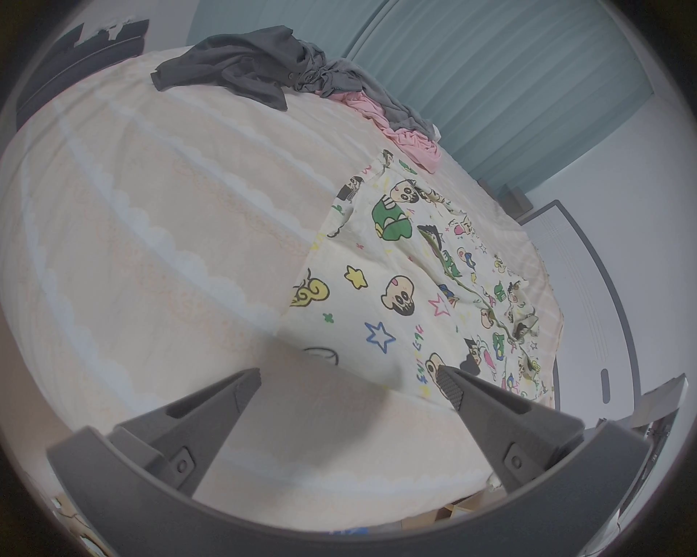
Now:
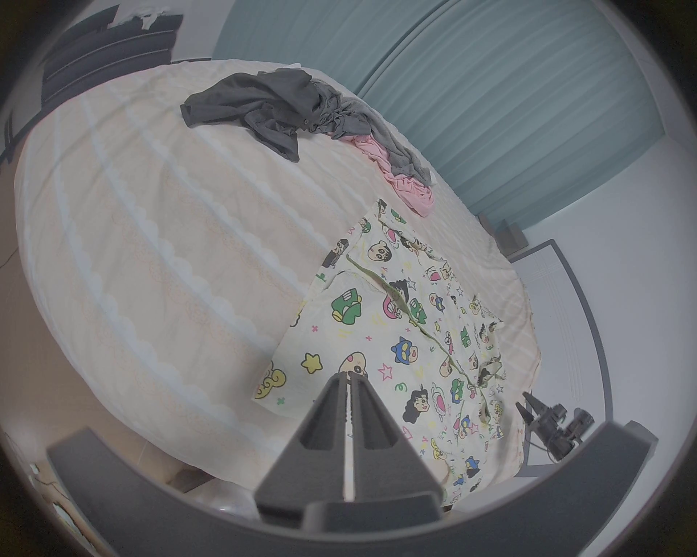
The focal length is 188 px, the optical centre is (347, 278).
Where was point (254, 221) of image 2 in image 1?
[236, 161]
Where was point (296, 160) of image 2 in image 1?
[284, 109]
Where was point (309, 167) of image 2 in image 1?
[300, 116]
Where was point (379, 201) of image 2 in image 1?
[384, 152]
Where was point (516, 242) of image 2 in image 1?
[520, 206]
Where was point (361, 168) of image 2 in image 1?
[357, 122]
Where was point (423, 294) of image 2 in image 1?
[451, 248]
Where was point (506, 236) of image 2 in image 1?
[509, 200]
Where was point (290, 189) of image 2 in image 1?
[280, 132]
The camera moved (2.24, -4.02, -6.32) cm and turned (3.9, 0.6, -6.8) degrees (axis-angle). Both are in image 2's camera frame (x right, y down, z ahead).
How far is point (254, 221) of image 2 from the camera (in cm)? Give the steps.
Match in image 1: (236, 161)
Lens distortion: too large to triangulate
Estimated depth ≈ 21.0 cm
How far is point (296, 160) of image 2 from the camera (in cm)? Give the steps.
Match in image 1: (284, 109)
Lens distortion: too large to triangulate
Estimated depth ≈ 29.2 cm
